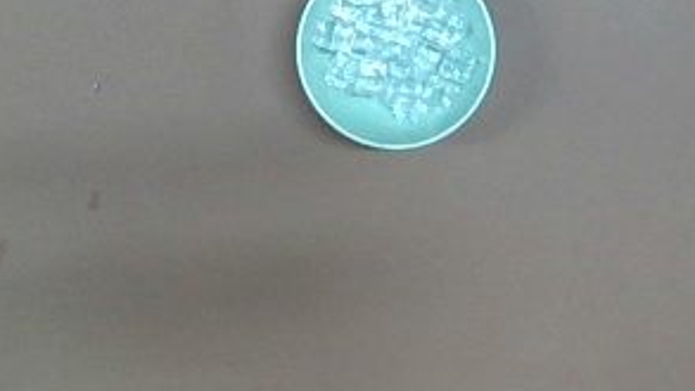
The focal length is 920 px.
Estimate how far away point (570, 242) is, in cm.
69.5
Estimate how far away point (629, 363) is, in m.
0.71
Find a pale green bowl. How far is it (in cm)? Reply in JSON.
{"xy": [364, 119], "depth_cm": 64.4}
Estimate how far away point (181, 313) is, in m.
0.69
